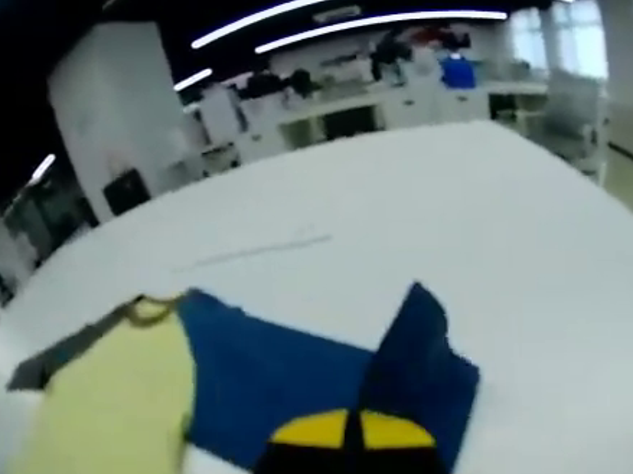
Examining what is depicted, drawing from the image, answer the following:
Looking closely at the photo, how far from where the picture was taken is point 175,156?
248.9 centimetres

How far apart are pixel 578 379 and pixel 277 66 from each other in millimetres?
6225

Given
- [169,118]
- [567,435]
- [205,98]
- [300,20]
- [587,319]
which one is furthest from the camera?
[300,20]

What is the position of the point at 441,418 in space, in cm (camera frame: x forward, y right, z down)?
(14.0, 7.1, 10.4)

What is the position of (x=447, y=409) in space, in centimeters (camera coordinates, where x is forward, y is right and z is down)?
(14.4, 7.6, 10.1)

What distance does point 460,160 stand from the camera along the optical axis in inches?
21.63

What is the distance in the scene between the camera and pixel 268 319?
304 mm

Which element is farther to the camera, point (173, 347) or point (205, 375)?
point (173, 347)

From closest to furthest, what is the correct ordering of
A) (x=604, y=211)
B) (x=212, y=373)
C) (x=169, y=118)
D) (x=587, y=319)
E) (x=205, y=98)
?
1. (x=587, y=319)
2. (x=212, y=373)
3. (x=604, y=211)
4. (x=205, y=98)
5. (x=169, y=118)

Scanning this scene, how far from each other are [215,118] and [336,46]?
4254 millimetres

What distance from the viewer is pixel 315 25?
4952mm

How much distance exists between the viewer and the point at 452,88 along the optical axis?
2.05 meters

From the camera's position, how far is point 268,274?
37.8 cm

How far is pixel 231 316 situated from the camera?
31.6 cm

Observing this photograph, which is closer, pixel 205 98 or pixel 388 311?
pixel 388 311

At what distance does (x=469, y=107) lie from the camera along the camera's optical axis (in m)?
1.92

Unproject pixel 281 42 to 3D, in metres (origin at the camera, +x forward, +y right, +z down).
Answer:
(5.038, -0.770, -3.849)

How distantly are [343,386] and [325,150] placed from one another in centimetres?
79.2

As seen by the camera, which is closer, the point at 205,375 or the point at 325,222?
the point at 205,375

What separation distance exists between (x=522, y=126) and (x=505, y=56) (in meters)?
4.71

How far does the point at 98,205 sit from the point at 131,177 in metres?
0.69

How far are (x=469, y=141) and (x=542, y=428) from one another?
2.259 ft

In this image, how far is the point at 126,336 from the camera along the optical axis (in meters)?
0.35
